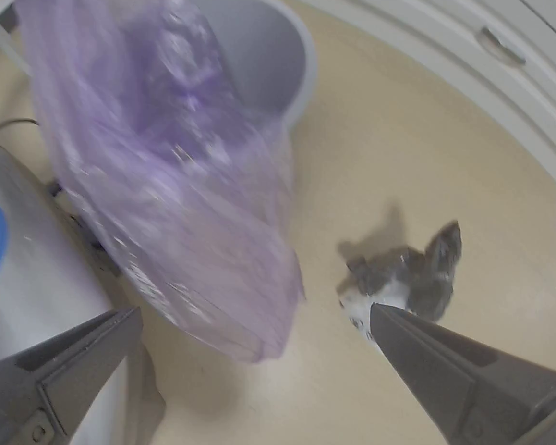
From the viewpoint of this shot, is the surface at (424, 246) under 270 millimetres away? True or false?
False.
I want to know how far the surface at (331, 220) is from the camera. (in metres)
0.413
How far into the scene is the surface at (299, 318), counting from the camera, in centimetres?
38.7
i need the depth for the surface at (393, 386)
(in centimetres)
37.9
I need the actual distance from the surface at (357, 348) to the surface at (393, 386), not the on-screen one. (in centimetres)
10.4
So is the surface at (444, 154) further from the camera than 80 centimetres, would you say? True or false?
False.
